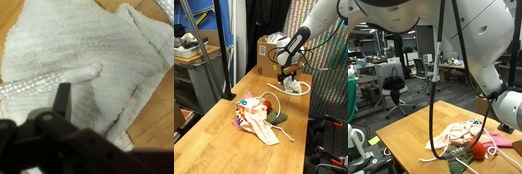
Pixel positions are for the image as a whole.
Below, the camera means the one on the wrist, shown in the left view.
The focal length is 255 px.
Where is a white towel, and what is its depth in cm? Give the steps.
Position in the image: (77, 42)
Opposite edges: (22, 11), (152, 91)
Apparent size = √((152 - 22)² + (91 - 11)²) = 153 px
Actual size ≈ 11.5 cm
Distance from the camera = focal length · actual size / apparent size = 255 · 11.5 / 153 = 19.2 cm
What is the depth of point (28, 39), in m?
0.188
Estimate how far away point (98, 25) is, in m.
0.174
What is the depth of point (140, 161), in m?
0.079
